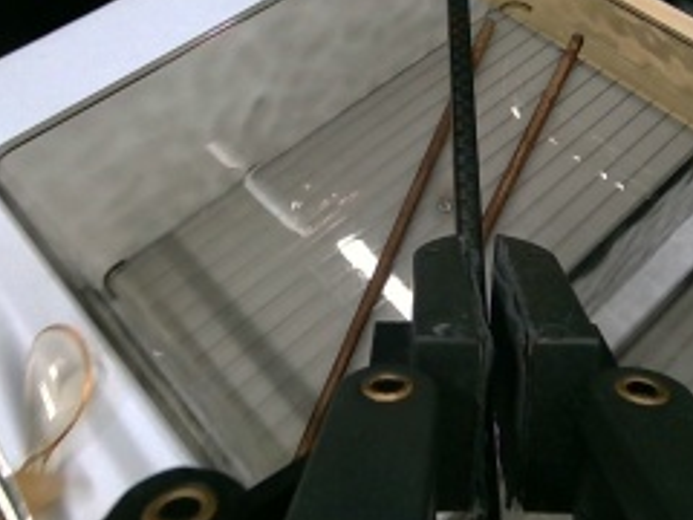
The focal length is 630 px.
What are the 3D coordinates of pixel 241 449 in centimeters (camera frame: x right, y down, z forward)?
(-3.6, 6.6, 22.6)

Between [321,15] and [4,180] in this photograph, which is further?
[321,15]

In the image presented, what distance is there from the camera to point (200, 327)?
0.827ft

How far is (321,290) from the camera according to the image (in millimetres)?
253

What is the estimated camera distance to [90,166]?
0.759 feet

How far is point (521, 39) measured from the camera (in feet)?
1.027

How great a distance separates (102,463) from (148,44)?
0.714ft

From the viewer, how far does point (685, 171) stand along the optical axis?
0.176 meters

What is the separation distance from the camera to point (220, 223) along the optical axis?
27.6cm

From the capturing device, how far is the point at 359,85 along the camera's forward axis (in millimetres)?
295

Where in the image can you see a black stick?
[460,79]

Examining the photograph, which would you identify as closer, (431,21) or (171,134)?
(171,134)

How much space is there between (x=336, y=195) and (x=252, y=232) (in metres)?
0.039

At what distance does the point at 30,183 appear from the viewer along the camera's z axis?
21.7 centimetres

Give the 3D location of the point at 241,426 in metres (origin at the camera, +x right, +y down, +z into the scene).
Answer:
(-0.037, 0.059, 0.230)

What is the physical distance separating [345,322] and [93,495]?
0.104 meters

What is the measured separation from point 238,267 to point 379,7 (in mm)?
129

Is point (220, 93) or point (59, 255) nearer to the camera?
point (59, 255)
